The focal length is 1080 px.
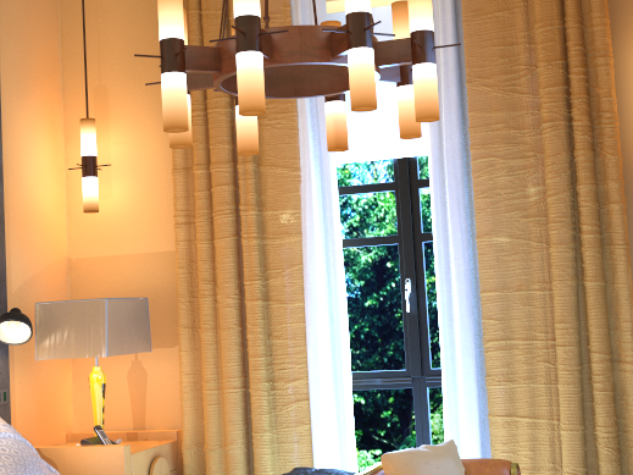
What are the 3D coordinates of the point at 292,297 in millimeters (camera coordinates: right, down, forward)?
(-129, 319, 5787)

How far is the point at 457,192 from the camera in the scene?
5.53 m

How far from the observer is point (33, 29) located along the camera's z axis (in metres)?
6.21

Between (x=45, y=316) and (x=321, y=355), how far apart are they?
4.74 ft

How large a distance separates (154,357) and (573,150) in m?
2.61

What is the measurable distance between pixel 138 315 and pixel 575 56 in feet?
8.69

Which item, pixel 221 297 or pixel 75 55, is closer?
pixel 221 297

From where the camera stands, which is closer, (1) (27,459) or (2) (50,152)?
(1) (27,459)

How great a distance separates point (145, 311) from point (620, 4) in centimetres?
299

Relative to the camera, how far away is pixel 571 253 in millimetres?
5279

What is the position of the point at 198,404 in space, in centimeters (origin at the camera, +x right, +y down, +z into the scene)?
(-64, 91, 592)

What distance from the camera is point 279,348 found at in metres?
5.80

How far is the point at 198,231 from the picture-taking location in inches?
232

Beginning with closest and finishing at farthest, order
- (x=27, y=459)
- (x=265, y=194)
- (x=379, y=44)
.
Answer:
(x=379, y=44) → (x=27, y=459) → (x=265, y=194)

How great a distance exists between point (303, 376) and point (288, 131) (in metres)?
1.32

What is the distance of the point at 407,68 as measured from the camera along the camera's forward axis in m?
4.16

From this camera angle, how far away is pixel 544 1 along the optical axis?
17.6 feet

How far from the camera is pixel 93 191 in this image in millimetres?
6105

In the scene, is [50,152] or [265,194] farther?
[50,152]

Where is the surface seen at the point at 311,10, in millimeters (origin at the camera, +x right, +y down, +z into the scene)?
(-26, -1239, 5883)

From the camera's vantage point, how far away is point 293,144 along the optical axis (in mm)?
5825

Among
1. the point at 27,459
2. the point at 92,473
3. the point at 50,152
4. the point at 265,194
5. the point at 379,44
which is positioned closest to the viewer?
the point at 379,44

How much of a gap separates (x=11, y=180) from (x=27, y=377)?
3.53 ft
